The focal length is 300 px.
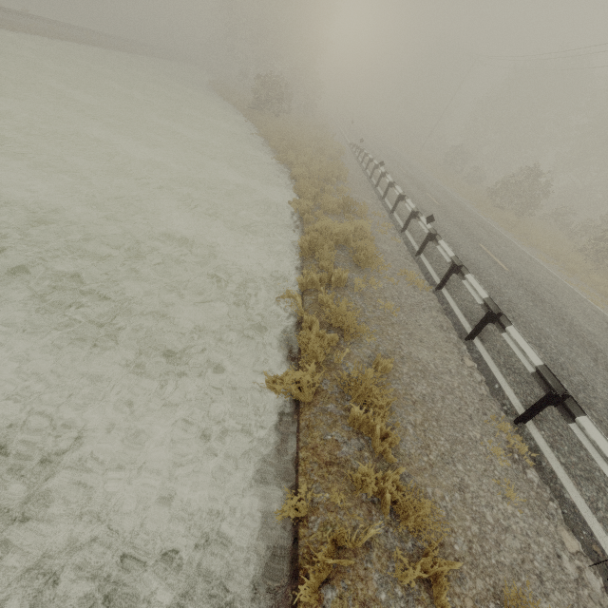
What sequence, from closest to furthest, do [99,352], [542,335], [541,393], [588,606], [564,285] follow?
1. [588,606]
2. [99,352]
3. [541,393]
4. [542,335]
5. [564,285]

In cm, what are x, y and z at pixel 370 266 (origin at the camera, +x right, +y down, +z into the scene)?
(186, -104, 842)

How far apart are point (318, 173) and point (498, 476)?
480 inches

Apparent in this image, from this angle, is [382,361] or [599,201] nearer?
[382,361]

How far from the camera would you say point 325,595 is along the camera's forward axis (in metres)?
2.76

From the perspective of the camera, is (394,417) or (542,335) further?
(542,335)

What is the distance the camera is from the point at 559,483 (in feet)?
14.0

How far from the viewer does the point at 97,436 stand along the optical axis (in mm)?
3619

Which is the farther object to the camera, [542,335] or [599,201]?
[599,201]

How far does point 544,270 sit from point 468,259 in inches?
196

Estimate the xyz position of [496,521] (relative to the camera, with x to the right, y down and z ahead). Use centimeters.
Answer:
(233, 263, 368)

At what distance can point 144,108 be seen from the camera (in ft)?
57.6

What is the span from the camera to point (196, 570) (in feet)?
9.55

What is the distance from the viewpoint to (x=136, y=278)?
6.04 meters

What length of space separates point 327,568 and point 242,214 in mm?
9040

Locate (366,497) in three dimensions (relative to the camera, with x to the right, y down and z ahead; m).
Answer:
(0.71, 2.20, 3.46)

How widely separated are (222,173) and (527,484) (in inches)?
516

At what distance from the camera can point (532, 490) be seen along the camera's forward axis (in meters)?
4.18

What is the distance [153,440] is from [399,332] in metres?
4.73

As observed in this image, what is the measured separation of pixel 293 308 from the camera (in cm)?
635

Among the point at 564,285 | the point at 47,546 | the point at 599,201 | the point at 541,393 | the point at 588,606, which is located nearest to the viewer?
the point at 47,546
